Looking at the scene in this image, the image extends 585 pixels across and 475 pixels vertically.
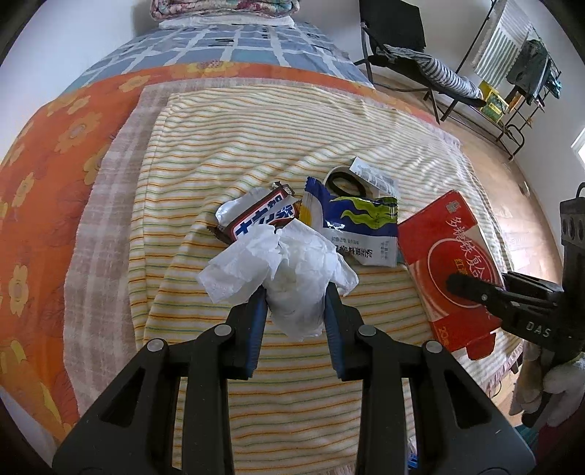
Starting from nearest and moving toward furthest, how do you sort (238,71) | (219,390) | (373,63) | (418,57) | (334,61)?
1. (219,390)
2. (238,71)
3. (334,61)
4. (418,57)
5. (373,63)

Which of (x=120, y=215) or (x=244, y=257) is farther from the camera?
(x=120, y=215)

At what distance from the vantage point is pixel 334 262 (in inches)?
4.61

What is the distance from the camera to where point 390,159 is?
280mm

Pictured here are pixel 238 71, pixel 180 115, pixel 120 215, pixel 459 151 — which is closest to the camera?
pixel 120 215

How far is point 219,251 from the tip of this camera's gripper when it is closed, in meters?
0.071

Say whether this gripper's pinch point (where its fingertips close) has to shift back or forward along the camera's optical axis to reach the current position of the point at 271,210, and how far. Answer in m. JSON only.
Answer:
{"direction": "forward", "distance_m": 0.044}

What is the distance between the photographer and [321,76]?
15.99 inches

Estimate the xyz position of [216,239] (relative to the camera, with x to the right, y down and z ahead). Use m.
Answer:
(-0.059, 0.007, 0.169)

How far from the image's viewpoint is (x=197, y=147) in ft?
0.695

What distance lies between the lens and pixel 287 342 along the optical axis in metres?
0.149

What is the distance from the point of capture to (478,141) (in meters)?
1.398

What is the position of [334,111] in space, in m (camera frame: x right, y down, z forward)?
(0.062, -0.179, 0.303)

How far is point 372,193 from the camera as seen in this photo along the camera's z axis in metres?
0.225

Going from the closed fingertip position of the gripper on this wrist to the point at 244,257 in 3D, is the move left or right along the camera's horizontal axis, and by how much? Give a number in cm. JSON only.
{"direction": "left", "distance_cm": 2.1}

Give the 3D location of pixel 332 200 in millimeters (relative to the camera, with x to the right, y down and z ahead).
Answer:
(31, -24, 173)

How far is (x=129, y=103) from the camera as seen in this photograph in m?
0.253

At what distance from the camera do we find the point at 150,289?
140mm

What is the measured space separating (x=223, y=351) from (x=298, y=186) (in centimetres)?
17.0

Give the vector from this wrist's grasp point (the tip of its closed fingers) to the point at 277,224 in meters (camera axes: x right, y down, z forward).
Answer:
(-0.012, -0.040, 0.040)

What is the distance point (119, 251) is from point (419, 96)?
2132mm

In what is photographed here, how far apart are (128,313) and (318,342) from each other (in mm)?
148

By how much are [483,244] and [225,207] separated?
0.722ft

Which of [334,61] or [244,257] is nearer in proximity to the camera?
[244,257]

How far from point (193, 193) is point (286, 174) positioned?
0.296 feet

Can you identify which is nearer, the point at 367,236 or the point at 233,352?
the point at 233,352

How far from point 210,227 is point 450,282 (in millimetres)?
205
